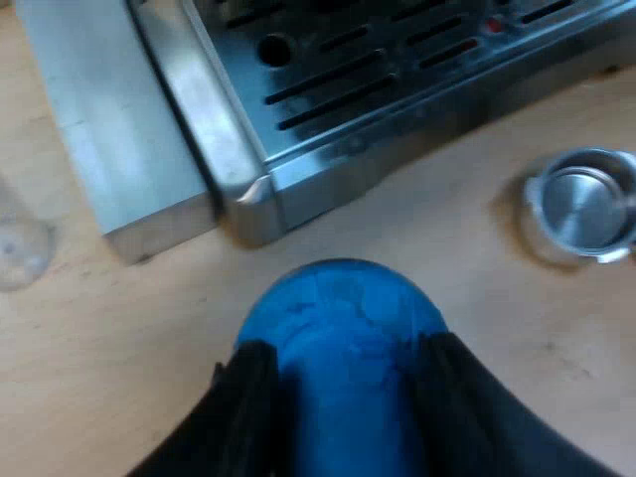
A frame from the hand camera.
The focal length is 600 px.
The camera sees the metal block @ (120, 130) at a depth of 12 in.
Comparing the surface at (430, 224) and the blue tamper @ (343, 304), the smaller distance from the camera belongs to the blue tamper @ (343, 304).
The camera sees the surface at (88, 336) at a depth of 12 in.
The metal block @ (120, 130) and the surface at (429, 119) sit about 6 in from each other.
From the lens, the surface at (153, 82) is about 12 in away.
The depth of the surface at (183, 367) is 12 in.
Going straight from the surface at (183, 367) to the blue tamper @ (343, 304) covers 8 in.
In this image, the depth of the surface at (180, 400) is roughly 12 in.
